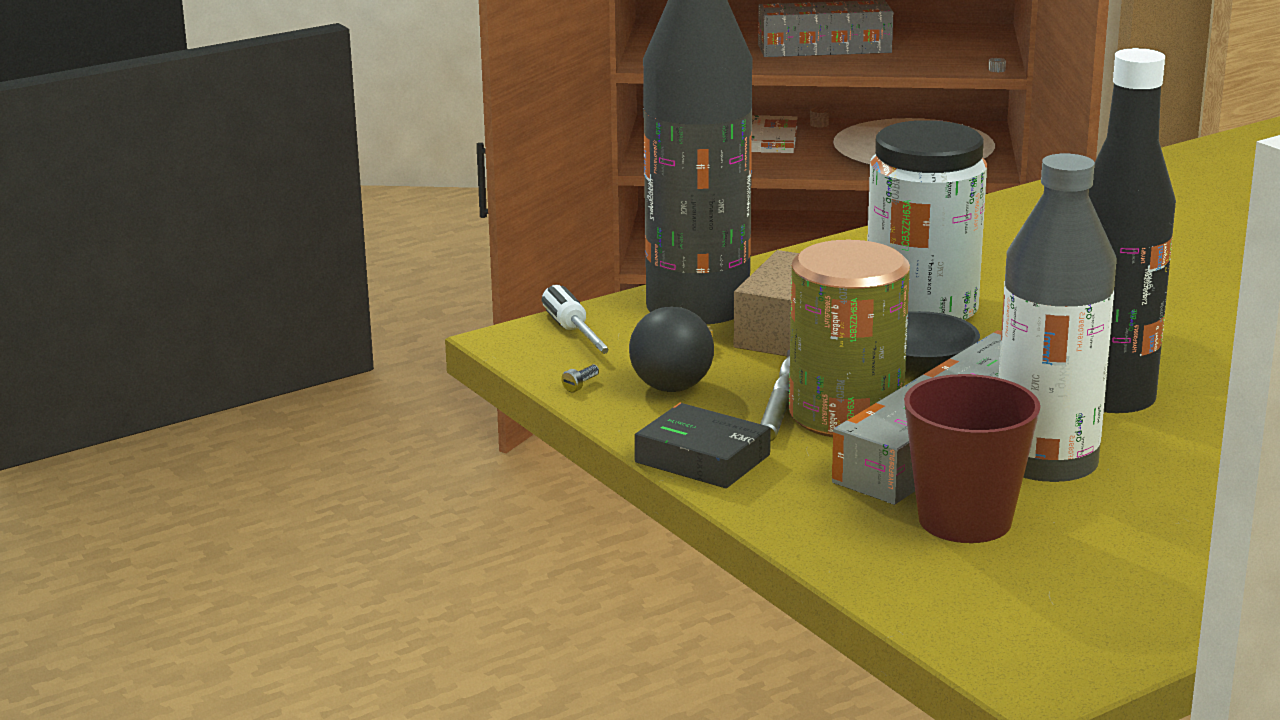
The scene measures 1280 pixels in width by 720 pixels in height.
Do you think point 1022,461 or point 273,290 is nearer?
point 1022,461

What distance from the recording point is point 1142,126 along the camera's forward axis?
51.10 inches

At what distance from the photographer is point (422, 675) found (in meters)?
2.661

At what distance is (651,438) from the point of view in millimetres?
1294

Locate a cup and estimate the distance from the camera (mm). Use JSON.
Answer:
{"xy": [969, 462], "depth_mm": 1180}

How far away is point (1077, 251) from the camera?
48.15 inches

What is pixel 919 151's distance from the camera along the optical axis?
1436 mm

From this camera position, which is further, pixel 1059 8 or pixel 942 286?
pixel 1059 8

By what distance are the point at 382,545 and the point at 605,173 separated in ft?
2.357

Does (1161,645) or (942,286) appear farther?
(942,286)

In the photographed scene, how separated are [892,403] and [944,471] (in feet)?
0.367

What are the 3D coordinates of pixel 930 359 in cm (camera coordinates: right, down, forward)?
(19.4, 0.0, 140.0)

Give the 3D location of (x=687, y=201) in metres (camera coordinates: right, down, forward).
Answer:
(0.033, -0.111, 1.465)

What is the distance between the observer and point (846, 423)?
1.269 metres

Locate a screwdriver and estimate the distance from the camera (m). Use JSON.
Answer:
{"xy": [569, 313], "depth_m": 1.486}

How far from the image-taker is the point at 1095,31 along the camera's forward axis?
2836 millimetres

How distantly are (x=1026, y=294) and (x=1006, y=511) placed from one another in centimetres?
13.1

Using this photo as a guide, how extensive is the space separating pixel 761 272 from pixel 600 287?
189.1 cm

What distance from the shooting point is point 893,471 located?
124.5cm
